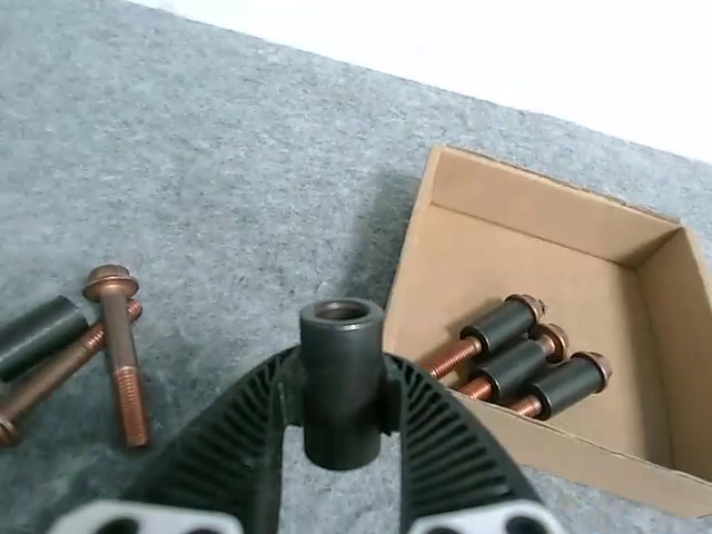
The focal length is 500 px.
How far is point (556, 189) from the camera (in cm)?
28.8
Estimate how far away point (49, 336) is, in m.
0.189
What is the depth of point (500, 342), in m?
0.232
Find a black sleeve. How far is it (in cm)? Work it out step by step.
Pixel: (41, 335)
Endpoints: (22, 315), (47, 356)
Apparent size = √((47 − 22)² + (356 − 315)²) = 48 px
Actual size ≈ 1.9 cm
Distance from the camera = focal length × actual size ÷ apparent size = 500 × 1.9 ÷ 48 = 19.8 cm
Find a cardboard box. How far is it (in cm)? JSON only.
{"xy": [467, 189], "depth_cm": 29.9}
